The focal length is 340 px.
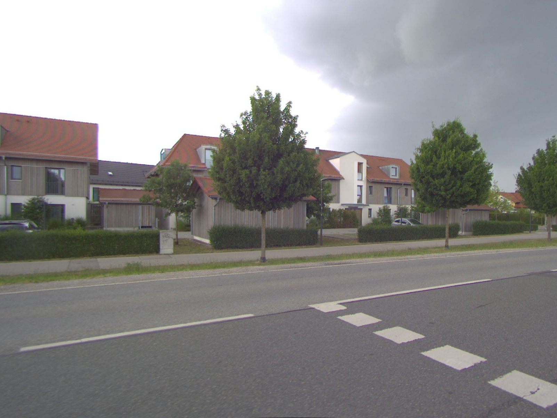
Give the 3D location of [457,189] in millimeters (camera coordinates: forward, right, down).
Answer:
(17856, 9610, -987)

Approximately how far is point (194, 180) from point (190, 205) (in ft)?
6.34

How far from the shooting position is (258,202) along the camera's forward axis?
13484mm

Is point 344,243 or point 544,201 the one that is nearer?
point 344,243

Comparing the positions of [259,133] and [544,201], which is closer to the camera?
[259,133]

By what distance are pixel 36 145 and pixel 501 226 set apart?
4191 cm

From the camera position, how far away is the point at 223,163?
12.7m

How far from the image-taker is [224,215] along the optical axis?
804 inches

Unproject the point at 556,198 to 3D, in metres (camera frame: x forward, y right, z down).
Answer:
(24.19, 20.51, -0.74)

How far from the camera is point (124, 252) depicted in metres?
16.4

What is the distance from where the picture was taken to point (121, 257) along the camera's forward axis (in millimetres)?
15078

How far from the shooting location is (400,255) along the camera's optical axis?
41.3 ft

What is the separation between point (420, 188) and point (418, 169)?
1037 millimetres

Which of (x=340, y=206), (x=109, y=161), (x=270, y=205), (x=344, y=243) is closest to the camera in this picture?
(x=270, y=205)

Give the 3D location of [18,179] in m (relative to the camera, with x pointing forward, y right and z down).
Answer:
(28.27, -20.48, -2.22)

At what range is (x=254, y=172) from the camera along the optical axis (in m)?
12.8

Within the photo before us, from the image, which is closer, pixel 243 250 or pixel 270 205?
pixel 270 205

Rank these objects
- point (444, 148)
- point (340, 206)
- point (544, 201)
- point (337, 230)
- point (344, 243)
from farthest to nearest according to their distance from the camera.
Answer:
point (340, 206) → point (337, 230) → point (544, 201) → point (344, 243) → point (444, 148)

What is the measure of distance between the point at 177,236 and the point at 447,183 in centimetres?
1783

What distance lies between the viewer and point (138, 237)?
57.0ft

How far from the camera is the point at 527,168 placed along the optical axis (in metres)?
25.6

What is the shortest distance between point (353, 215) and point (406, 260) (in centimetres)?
2997

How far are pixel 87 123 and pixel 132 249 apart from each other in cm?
2257
